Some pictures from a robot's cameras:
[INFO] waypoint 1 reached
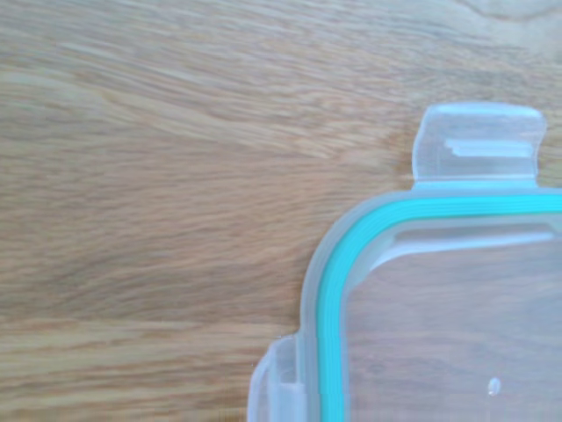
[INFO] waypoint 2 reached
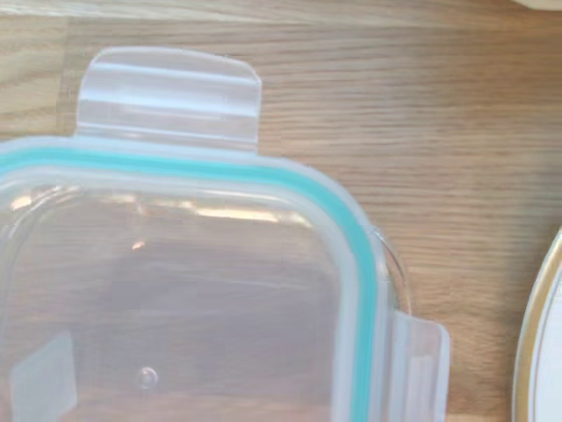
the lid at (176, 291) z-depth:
208 mm.
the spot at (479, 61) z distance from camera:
215 mm.
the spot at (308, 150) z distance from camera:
215 mm.
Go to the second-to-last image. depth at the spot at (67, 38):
132 mm.
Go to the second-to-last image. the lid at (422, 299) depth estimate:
170 mm.
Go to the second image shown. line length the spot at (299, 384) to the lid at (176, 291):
60 mm.
